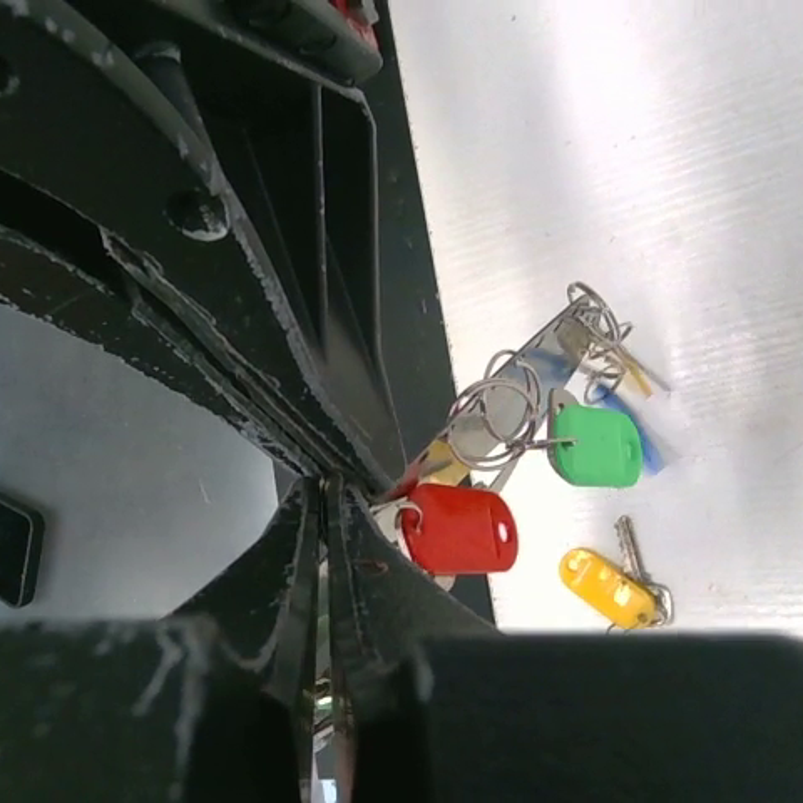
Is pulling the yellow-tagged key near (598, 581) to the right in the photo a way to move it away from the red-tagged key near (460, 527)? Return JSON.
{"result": "yes"}
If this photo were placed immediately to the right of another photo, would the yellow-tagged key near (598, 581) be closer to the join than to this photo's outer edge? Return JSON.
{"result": "no"}
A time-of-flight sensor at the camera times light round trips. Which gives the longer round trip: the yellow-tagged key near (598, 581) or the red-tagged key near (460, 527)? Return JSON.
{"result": "the yellow-tagged key"}
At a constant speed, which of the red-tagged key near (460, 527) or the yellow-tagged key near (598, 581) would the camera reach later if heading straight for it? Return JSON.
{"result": "the yellow-tagged key"}
